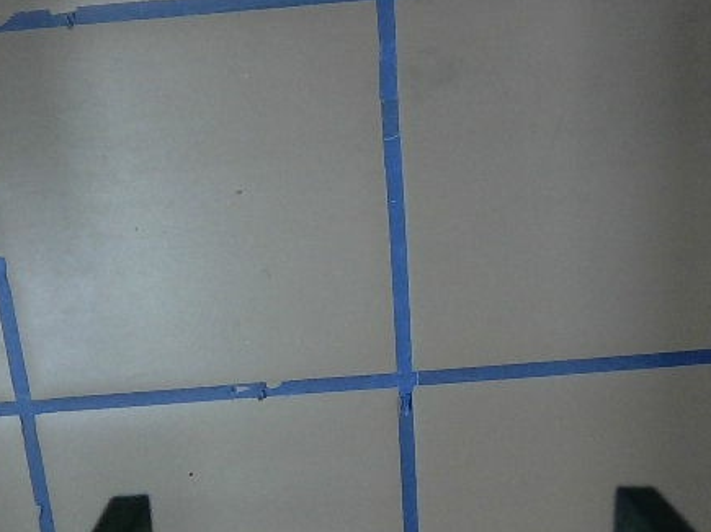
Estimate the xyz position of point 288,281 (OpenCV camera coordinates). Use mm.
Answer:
(-42, 10, 467)

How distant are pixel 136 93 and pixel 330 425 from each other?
0.789 feet

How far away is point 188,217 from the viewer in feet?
1.489

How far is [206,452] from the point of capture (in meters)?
0.497

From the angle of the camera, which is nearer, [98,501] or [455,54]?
[455,54]

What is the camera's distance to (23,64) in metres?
0.426

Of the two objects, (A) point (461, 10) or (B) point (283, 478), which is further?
(B) point (283, 478)

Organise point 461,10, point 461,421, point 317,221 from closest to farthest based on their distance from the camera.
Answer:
point 461,10 → point 317,221 → point 461,421

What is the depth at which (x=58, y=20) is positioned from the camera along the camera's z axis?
0.419 meters

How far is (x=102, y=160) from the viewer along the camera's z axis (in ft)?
1.451

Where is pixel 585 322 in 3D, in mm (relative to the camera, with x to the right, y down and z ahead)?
(144, 35, 481)

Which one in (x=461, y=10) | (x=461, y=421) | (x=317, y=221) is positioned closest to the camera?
(x=461, y=10)

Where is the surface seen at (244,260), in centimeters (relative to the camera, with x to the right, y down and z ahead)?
(-6.8, -0.4, 46.2)

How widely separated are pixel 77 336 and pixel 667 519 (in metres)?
0.408

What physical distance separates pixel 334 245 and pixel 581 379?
18.1cm

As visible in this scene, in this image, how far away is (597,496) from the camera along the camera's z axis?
515mm

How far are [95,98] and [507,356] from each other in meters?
0.297

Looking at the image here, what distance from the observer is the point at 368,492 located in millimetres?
509

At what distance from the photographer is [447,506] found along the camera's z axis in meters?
0.514

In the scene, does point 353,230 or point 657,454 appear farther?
point 657,454

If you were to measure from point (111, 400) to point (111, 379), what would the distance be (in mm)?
15

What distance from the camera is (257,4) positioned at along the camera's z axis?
1.381ft

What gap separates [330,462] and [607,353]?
191mm
